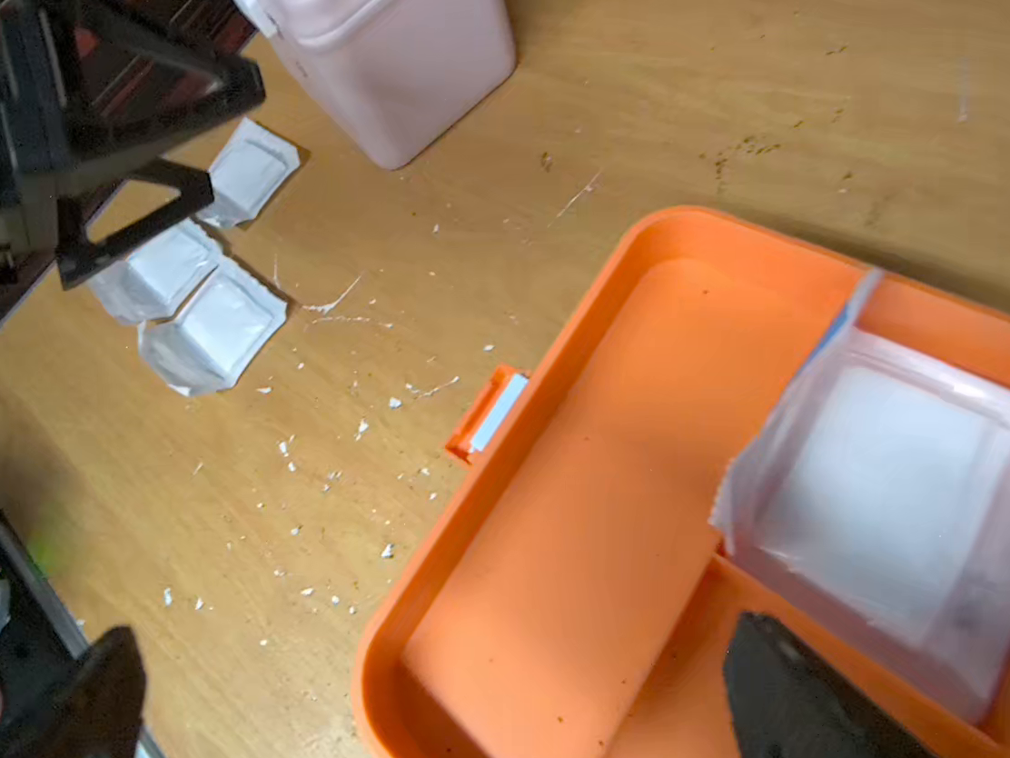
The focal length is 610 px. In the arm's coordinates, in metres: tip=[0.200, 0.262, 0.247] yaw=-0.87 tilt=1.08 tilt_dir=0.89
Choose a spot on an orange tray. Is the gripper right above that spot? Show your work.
Orange tray: at (539, 683)
Spot straight below the gripper: (566, 703)
Offset right in the picture ≈ -0.009 m
Offset up in the picture ≈ 0.005 m
Picture right, in the arm's axes = (cos(yaw), sin(yaw)) = (cos(-0.87), sin(-0.87)) = (0.645, -0.764)
Picture up, in the arm's axes = (-sin(yaw), cos(yaw)) = (0.764, 0.645)
Move = offset right * picture right + offset up * picture up = -0.009 * (0.645, -0.764) + 0.005 * (0.764, 0.645) = (-0.002, 0.010) m
Goal = tip + move = (0.200, 0.262) + (-0.002, 0.010) = (0.198, 0.272) m
Distance to move = sqrt((-0.002)^2 + 0.010^2) = 0.010 m
Lined up (within 0.02 m)? 0.010 < 0.02, so yes
